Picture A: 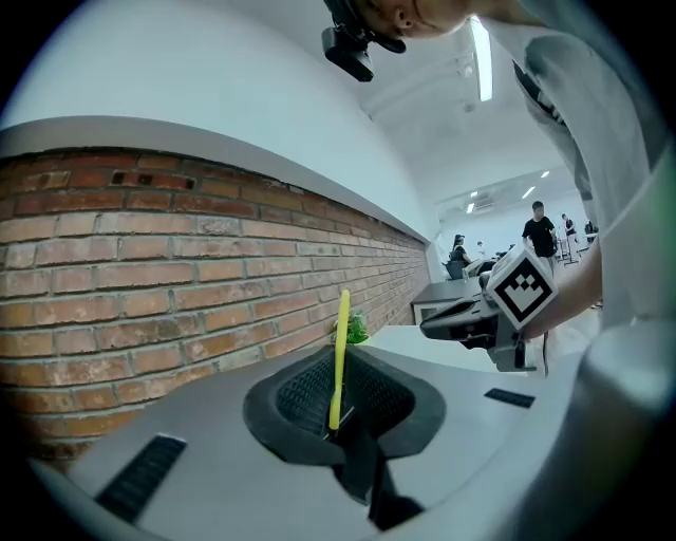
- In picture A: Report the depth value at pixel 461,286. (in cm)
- 155.9 centimetres
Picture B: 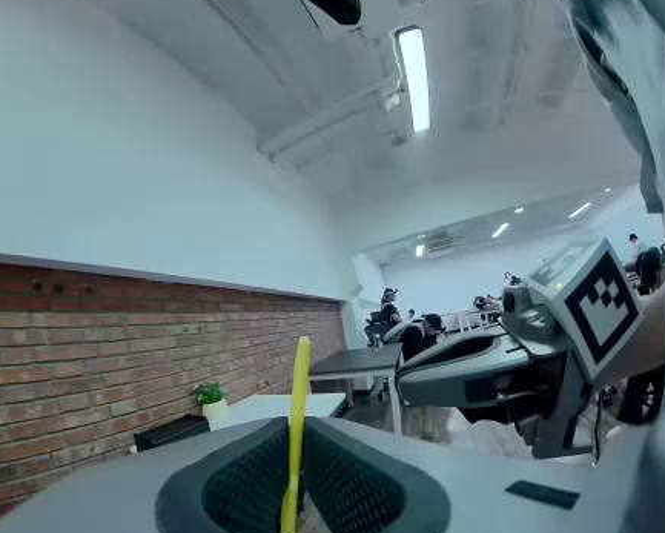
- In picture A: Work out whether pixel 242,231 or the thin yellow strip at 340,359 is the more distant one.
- pixel 242,231
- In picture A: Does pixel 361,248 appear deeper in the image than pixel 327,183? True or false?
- true
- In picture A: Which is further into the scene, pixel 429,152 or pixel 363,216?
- pixel 429,152
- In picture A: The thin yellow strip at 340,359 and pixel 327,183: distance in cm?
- 61.7 centimetres
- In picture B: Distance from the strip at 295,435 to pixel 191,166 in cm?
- 151.2 centimetres
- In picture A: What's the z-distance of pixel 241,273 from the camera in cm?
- 39.2 centimetres
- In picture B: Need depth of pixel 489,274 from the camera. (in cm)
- 496.4 centimetres
